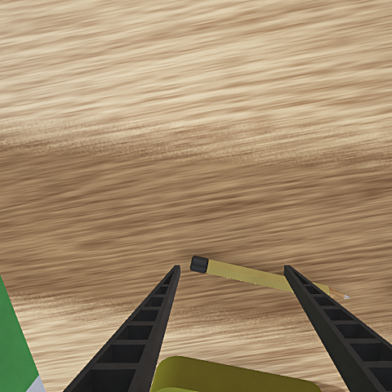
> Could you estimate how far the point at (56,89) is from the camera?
about 13.1cm
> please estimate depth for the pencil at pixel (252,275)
about 13.3cm
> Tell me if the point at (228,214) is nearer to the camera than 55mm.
no
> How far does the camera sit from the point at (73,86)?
about 13.0cm
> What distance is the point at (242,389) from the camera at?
about 14.2cm
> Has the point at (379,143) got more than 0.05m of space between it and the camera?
yes
